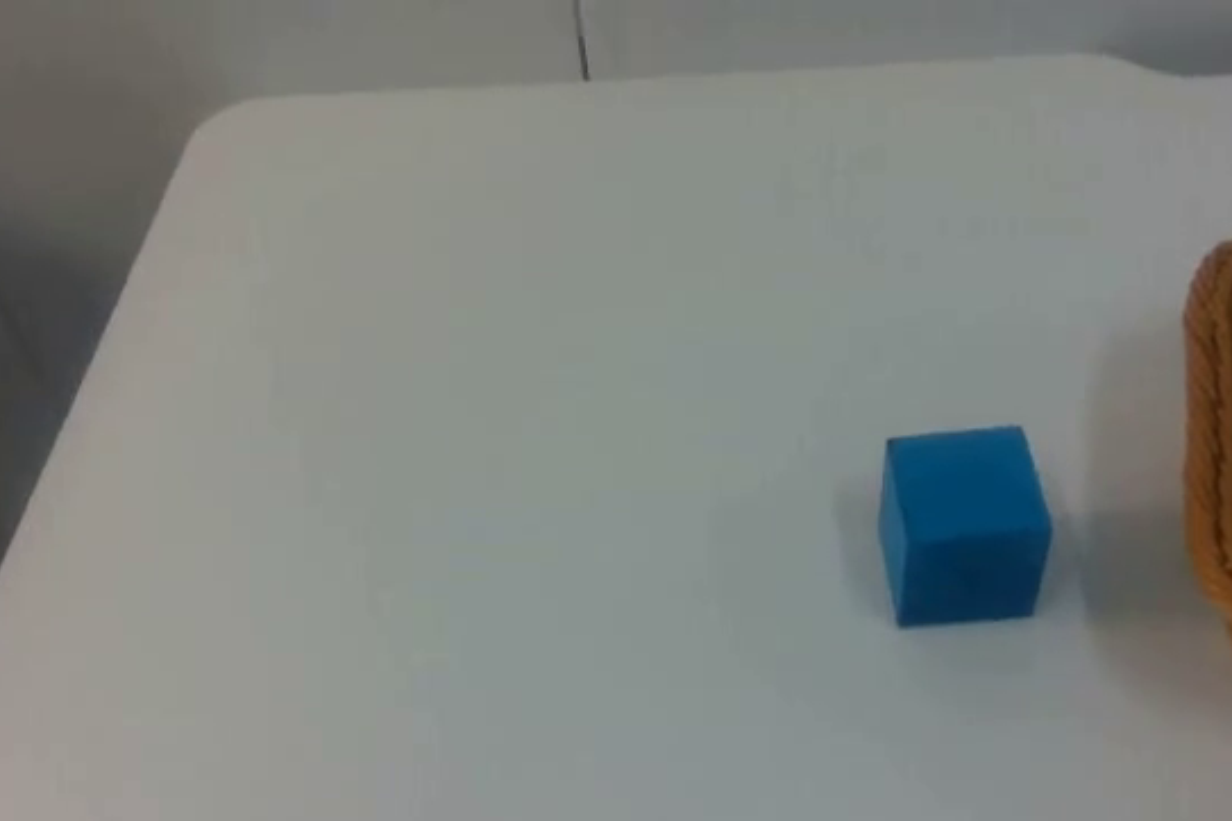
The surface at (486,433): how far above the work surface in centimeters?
It's 0.0 centimetres up.
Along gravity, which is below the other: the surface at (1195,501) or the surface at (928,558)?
It's the surface at (928,558).
